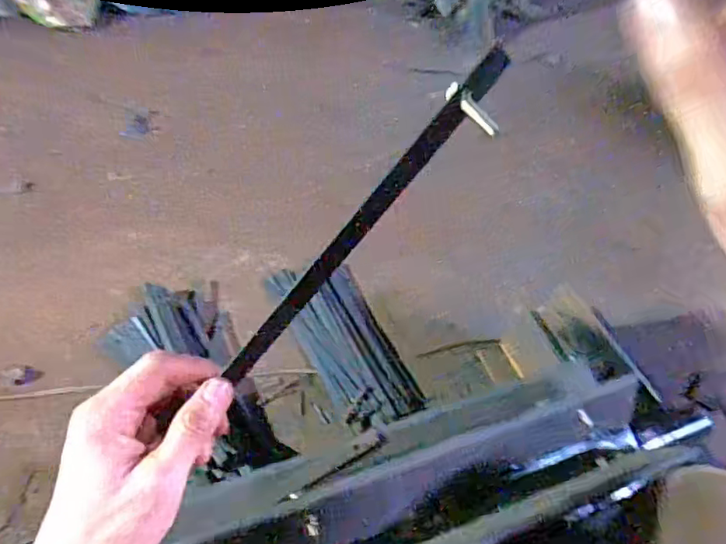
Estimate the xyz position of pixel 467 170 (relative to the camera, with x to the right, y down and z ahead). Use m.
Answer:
(0.186, -0.180, 1.004)

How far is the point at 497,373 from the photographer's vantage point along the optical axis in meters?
0.97

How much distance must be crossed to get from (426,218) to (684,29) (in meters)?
0.90

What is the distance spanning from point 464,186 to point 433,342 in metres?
0.29

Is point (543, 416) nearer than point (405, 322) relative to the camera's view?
Yes

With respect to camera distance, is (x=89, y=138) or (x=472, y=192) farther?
(x=89, y=138)

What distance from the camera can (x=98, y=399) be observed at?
0.929 feet

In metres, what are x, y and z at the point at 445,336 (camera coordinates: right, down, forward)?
(0.153, 0.120, 1.041)

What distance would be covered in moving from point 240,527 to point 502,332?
0.60 meters

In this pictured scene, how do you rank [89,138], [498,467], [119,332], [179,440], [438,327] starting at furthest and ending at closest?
[89,138] → [438,327] → [119,332] → [498,467] → [179,440]

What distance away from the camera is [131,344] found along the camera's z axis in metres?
0.92

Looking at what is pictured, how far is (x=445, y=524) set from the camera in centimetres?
54.3

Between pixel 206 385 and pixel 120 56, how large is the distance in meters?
1.84

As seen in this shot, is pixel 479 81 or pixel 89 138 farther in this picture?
pixel 89 138

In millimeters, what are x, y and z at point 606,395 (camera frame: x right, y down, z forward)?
(274, 140, 636)

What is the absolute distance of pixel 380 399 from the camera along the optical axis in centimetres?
89.7

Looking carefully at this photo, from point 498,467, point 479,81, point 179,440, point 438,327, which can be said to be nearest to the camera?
point 479,81

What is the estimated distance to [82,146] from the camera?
150.2 centimetres

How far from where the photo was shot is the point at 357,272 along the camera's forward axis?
109.3 centimetres

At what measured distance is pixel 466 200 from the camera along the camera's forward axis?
1014 mm

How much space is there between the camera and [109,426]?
27.8 cm

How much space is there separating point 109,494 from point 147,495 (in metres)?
0.02

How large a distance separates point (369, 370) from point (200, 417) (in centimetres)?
65.1
